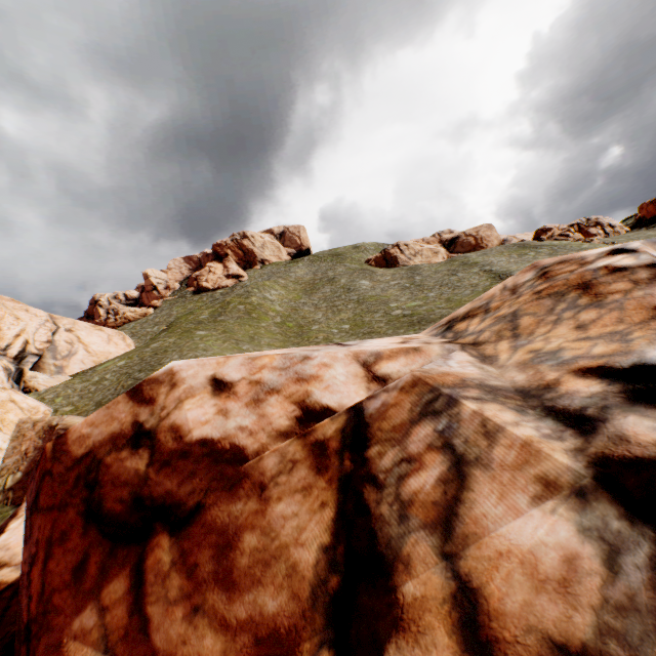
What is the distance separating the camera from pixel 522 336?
4.51 m

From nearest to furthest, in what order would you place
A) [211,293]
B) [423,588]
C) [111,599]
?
1. [423,588]
2. [111,599]
3. [211,293]

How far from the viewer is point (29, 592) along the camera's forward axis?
4.21 m

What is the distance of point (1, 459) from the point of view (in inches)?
641

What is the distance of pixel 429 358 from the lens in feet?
16.0

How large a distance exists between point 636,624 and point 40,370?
3483cm

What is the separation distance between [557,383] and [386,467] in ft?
6.50

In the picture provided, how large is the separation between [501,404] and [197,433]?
141 inches

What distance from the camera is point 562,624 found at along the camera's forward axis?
79.6 inches

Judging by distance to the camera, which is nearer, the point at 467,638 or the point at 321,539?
the point at 467,638

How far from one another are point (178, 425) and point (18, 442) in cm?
1982

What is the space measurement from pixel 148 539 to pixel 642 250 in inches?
300

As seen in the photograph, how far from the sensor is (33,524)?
4621mm

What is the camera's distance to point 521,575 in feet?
7.27

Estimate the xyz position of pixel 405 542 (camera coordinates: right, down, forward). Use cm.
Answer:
(65, 181, 276)

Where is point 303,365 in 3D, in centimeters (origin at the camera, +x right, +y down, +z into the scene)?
(-35, 55, 483)

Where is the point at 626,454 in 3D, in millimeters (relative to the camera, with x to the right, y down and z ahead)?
(2235, 947, 2453)

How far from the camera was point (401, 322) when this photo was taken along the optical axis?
3183cm

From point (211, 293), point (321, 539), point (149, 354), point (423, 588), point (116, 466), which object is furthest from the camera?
point (211, 293)

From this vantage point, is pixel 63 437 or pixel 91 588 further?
pixel 63 437

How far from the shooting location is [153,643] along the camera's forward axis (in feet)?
10.5

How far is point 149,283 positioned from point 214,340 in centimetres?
6094

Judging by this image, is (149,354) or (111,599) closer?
(111,599)
